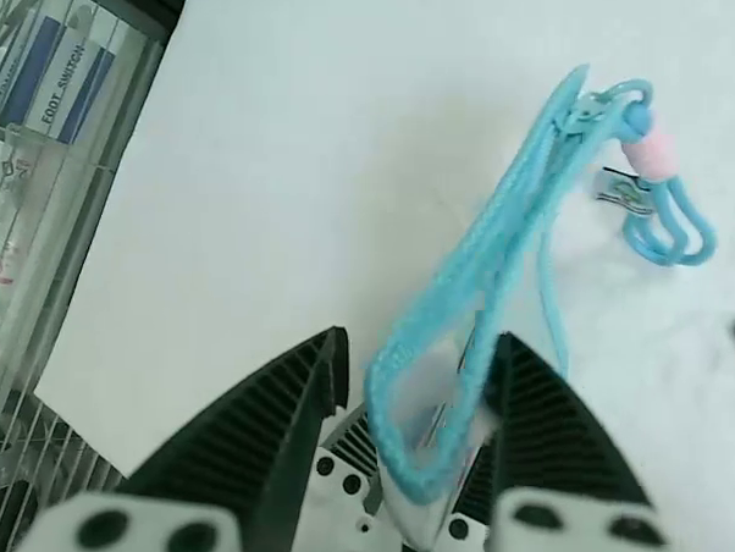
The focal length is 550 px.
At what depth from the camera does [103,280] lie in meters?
0.530

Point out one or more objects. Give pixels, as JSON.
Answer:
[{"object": "shelf", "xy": [50, 88]}, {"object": "clear pouch", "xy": [490, 247]}]

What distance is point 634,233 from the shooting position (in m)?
0.292

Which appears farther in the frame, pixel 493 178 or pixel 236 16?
pixel 236 16

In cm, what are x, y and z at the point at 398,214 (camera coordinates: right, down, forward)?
(2.1, -4.2, 37.2)

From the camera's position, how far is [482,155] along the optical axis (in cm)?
34.7

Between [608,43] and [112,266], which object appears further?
[112,266]

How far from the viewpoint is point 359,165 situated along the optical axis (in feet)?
1.310

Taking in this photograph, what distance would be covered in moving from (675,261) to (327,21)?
0.322m

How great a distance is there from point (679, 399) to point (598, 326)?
0.166 feet

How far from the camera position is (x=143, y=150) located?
1.776 ft

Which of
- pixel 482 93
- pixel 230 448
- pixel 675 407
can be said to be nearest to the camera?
pixel 230 448

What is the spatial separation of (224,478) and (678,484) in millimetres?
252

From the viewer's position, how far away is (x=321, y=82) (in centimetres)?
43.6

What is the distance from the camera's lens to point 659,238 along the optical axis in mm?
287

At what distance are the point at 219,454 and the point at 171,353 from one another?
400 mm

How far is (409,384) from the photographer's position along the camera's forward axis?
13.61 inches

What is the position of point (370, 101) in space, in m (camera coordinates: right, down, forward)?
(0.002, -0.128, 0.405)
